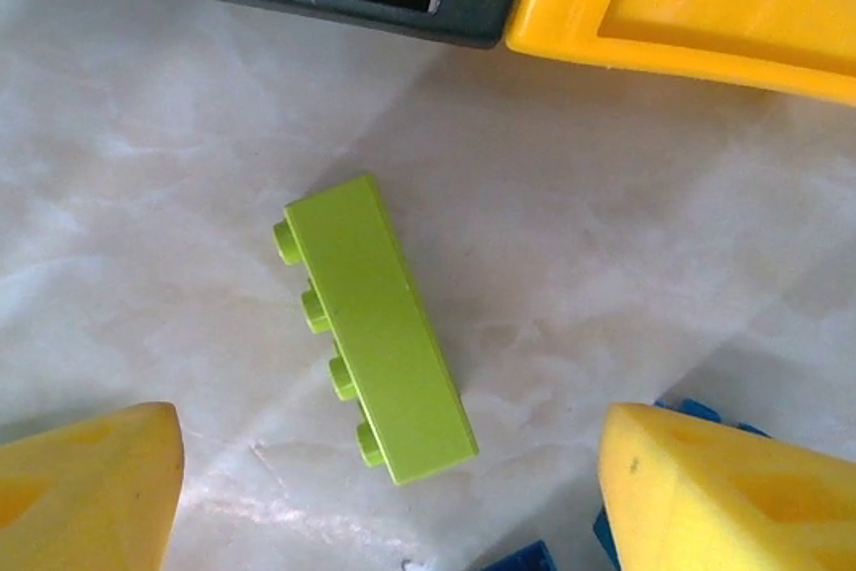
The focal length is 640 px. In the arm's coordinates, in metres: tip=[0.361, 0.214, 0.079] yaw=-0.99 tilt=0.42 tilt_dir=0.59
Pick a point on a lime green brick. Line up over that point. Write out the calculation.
Lime green brick: pixel (361, 297)
Going straight down, the gripper lands at: (391, 351)
Error right in the image ≈ -0.006 m
Error up in the image ≈ 0.012 m
Image right, in the arm's axes = (cos(yaw), sin(yaw)) = (cos(-0.99), sin(-0.99)) = (0.549, -0.836)
Image up, in the arm's axes = (-sin(yaw), cos(yaw)) = (0.836, 0.549)
Move = error right · image right + error up · image up = -0.006 · (0.549, -0.836) + 0.012 · (0.836, 0.549) = (0.007, 0.012) m
New position = tip + move = (0.361, 0.214) + (0.007, 0.012) = (0.368, 0.226) m
Distance to move = √(0.007² + 0.012²) = 0.014 m
Lined up to begin with (within 0.02 m)? 0.014 < 0.02, so yes
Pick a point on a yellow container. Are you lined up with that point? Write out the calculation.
Yellow container: pixel (792, 12)
Going straight down, the gripper lands at: (391, 351)
Error right in the image ≈ 0.076 m
Error up in the image ≈ 0.070 m
Image right, in the arm's axes = (cos(yaw), sin(yaw)) = (cos(-0.99), sin(-0.99)) = (0.549, -0.836)
Image up, in the arm's axes = (-sin(yaw), cos(yaw)) = (0.836, 0.549)
Move = error right · image right + error up · image up = 0.076 · (0.549, -0.836) + 0.070 · (0.836, 0.549) = (0.100, -0.025) m
New position = tip + move = (0.361, 0.214) + (0.100, -0.025) = (0.461, 0.189) m
Distance to move = √(0.100² + (-0.025)²) = 0.103 m
Lined up (within 0.02 m)? 0.103 ≥ 0.02, so no
